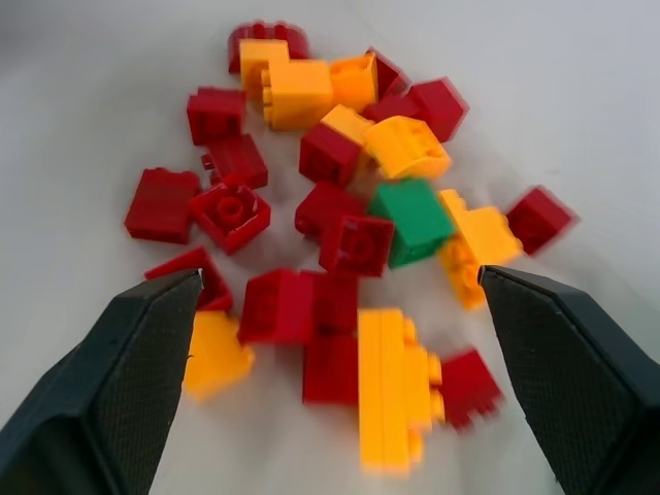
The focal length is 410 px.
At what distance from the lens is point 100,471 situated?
0.06m

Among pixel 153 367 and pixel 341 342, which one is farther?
pixel 341 342

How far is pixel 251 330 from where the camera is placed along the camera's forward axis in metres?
0.17

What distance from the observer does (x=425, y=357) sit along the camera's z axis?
0.16m

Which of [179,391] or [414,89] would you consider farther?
[414,89]

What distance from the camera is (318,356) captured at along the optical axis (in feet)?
0.58

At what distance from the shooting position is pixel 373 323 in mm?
162

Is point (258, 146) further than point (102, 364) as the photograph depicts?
Yes

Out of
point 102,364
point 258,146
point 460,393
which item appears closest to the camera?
point 102,364

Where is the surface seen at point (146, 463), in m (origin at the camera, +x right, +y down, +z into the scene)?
(-0.031, 0.038, 0.071)

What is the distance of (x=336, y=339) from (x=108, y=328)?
12.1cm

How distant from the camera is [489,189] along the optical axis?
0.25 meters

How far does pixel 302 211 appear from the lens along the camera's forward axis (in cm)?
20.5

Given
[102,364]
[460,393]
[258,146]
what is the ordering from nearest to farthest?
[102,364] < [460,393] < [258,146]

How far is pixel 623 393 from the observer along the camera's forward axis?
5.9 centimetres

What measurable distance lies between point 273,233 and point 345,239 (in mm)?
48

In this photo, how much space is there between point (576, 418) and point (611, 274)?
202mm

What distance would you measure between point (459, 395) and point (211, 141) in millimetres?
179

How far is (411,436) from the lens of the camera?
0.15 m

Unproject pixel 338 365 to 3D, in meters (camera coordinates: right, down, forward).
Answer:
(0.006, 0.051, 0.175)

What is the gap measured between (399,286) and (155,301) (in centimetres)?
15.4

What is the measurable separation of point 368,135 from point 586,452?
0.576 ft

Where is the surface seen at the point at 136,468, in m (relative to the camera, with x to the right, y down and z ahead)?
(-0.031, 0.037, 0.067)
